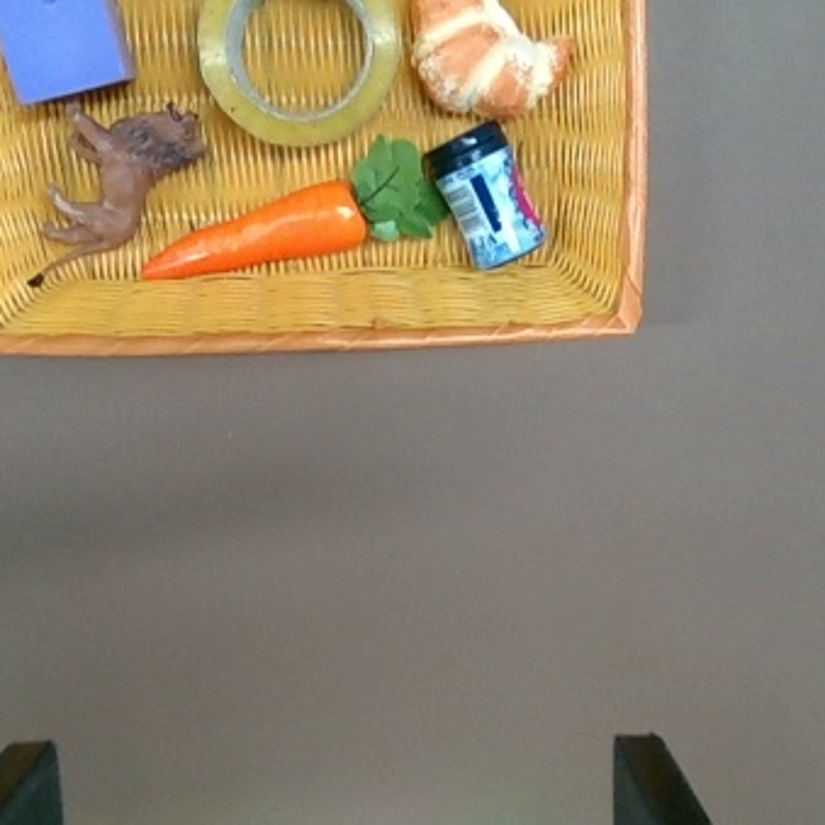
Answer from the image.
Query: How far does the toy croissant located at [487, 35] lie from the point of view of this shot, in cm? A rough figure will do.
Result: 53 cm
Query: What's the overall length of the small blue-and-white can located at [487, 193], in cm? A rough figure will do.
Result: 8 cm
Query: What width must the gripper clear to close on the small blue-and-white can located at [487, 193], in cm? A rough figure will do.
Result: 4 cm
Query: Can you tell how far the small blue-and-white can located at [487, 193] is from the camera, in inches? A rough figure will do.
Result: 21 in
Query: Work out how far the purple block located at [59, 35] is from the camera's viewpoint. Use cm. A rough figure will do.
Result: 50 cm
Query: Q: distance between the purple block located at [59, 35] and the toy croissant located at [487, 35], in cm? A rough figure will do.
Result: 23 cm
